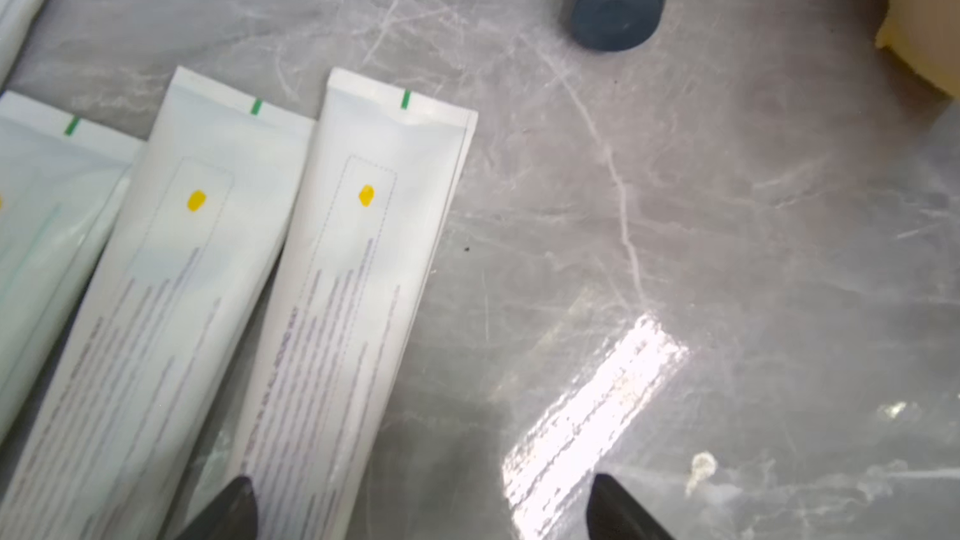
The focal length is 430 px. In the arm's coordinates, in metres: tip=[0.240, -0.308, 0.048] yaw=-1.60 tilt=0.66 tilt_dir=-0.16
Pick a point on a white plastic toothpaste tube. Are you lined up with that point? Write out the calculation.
White plastic toothpaste tube: pixel (394, 139)
Where the gripper would land if lowered vertically: (418, 459)
Offset right in the image ~ -0.008 m
Offset up in the image ~ 0.093 m
Image right, in the arm's axes = (cos(yaw), sin(yaw)) = (cos(-1.60), sin(-1.60)) = (-0.029, -1.000)
Image up, in the arm's axes = (-sin(yaw), cos(yaw)) = (1.000, -0.029)
Move = offset right * image right + offset up * image up = -0.008 * (-0.029, -1.000) + 0.093 * (1.000, -0.029) = (0.093, 0.005) m
Target = tip + move = (0.240, -0.308) + (0.093, 0.005) = (0.333, -0.303) m
Length of the move = sqrt(0.093**2 + 0.005**2) = 0.093 m
Lined up (within 0.02 m)? 0.093 >= 0.02, so no
